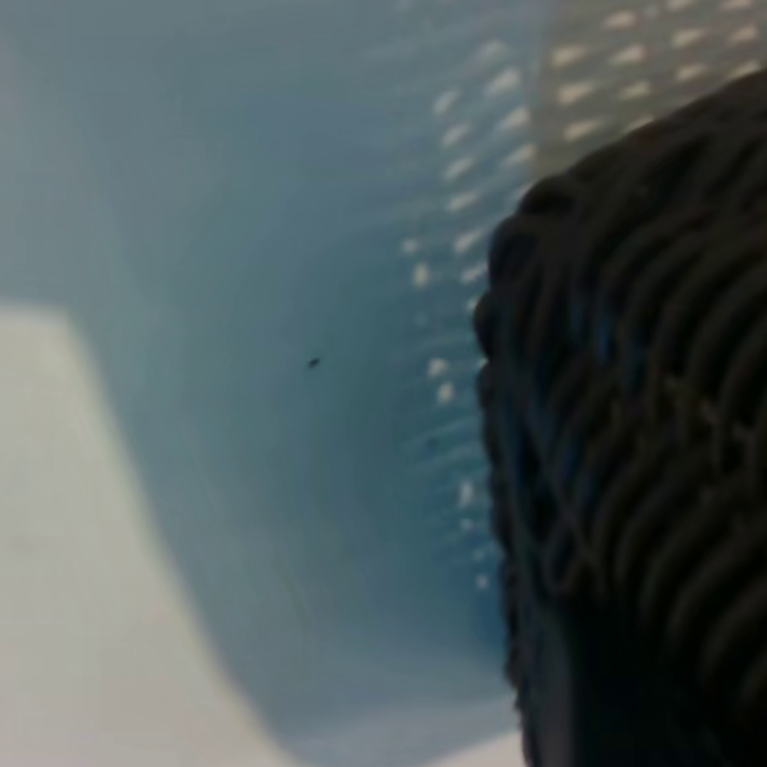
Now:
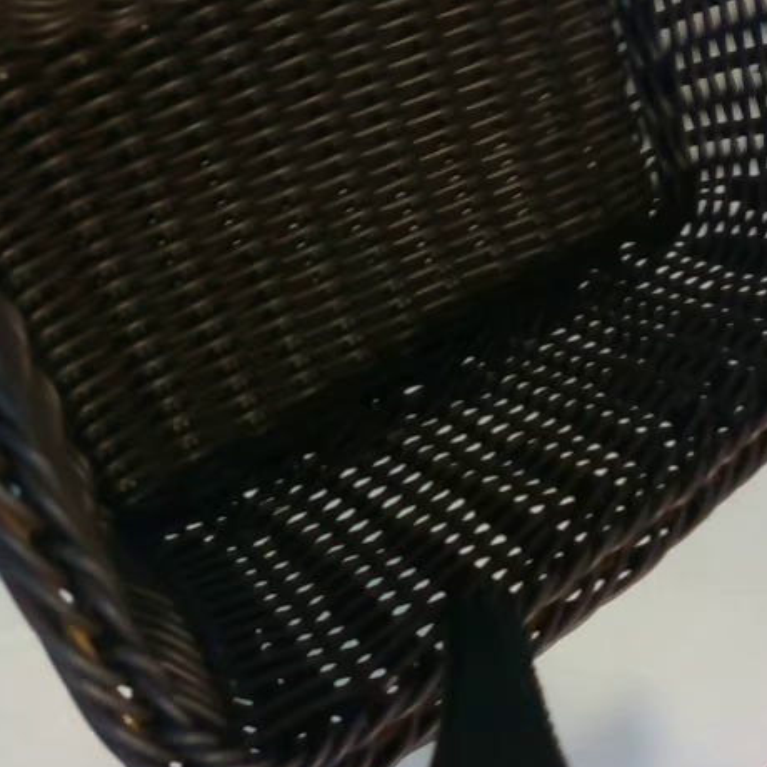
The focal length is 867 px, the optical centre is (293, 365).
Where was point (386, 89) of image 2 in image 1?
out of view
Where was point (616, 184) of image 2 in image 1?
out of view
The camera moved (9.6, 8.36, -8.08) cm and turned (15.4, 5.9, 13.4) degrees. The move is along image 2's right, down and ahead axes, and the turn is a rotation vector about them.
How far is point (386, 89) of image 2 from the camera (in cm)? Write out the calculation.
Same point in image 1: out of view, so can't triangulate
Depth ≈ 31.6 cm
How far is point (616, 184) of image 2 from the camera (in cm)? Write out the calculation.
Same point in image 1: out of view, so can't triangulate
Depth ≈ 37.6 cm
